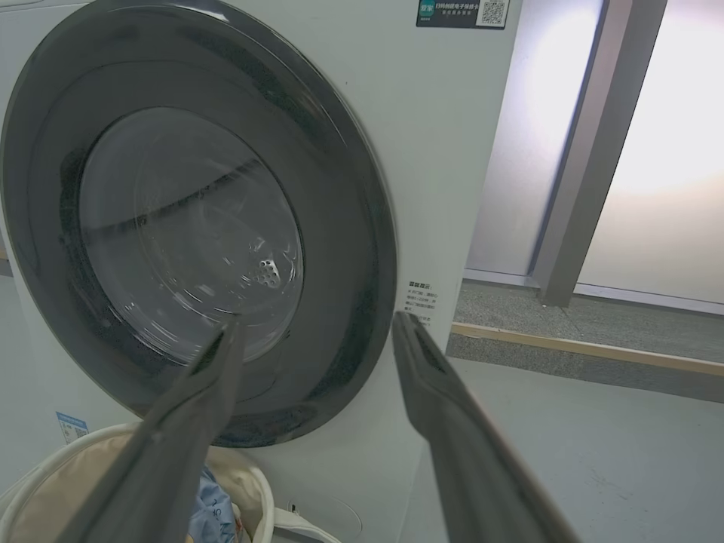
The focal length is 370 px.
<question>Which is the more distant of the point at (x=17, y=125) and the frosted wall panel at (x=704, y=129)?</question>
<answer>The frosted wall panel at (x=704, y=129).</answer>
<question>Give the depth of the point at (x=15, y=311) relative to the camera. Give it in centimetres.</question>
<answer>About 109.0 cm.</answer>
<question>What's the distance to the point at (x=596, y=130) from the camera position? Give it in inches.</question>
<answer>About 43.2 in.</answer>
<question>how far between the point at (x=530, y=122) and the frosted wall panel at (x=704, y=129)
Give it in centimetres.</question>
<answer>About 47.8 cm.</answer>
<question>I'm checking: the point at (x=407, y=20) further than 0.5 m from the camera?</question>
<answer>No.</answer>
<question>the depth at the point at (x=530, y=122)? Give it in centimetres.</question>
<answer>About 119.3 cm.</answer>
